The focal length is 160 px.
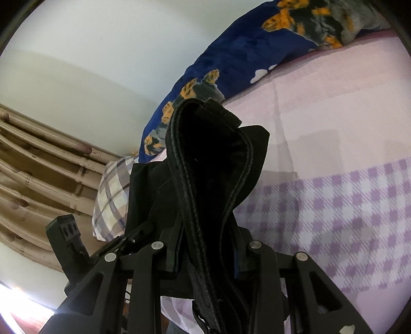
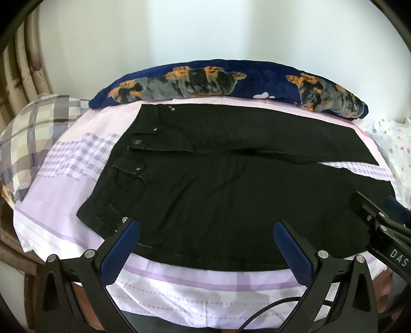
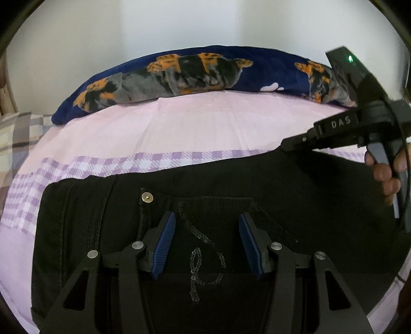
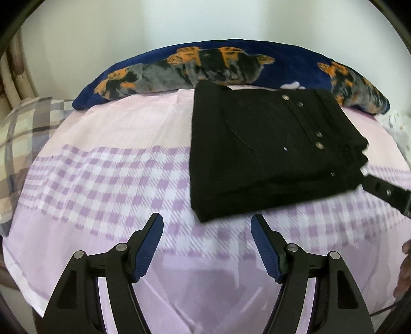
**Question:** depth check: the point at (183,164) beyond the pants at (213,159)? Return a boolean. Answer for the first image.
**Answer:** false

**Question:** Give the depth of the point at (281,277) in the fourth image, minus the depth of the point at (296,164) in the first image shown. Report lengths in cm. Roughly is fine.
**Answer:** -13 centimetres

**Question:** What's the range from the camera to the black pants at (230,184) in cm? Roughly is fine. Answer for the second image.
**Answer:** 25 centimetres

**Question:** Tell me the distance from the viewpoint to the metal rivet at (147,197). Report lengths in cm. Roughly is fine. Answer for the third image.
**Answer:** 13 centimetres

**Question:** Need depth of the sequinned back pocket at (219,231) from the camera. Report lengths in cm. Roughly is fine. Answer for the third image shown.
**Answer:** 12 centimetres

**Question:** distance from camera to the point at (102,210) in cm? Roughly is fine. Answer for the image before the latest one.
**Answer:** 11 centimetres

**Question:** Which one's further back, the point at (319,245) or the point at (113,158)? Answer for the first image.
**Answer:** the point at (113,158)

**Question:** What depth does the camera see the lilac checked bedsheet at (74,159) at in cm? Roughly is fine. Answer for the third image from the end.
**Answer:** 28 centimetres

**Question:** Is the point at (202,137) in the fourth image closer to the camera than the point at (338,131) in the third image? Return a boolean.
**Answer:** false

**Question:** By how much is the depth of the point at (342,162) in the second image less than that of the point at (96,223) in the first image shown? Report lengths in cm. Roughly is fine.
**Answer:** 43 centimetres

